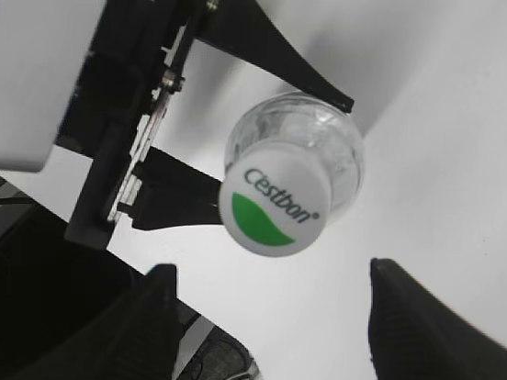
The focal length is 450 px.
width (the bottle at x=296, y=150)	55 mm
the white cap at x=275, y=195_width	34 mm
